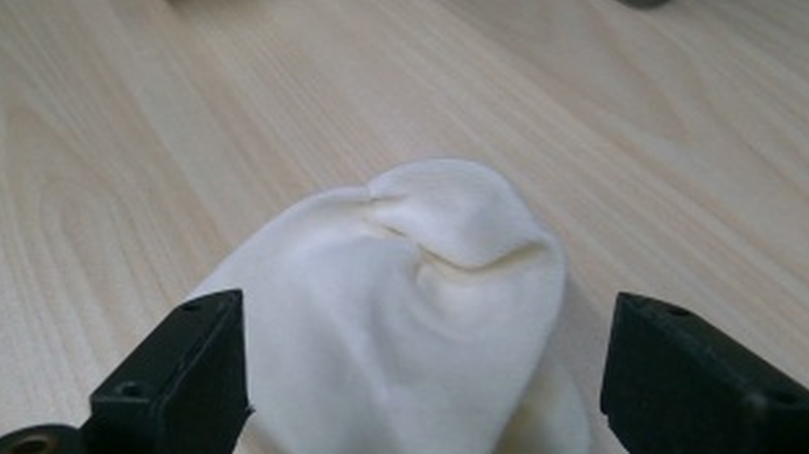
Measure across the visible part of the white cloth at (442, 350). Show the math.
True size: about 7.4 cm
Opposite edges: (267, 438), (561, 291)
Size in pixels = sqrt((561 - 267)^2 + (438 - 291)^2) = 329 px
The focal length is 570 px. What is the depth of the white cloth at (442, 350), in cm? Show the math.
Distance from the camera = focal length * true size / size in pixels = 570 * 7.4 / 329 = 12.8 cm
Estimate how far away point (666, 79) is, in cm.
18.3
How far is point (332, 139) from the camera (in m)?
0.18
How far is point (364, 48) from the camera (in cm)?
19.8
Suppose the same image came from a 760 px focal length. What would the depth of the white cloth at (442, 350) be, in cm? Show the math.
Distance from the camera = focal length * true size / size in pixels = 760 * 7.4 / 329 = 17.1 cm
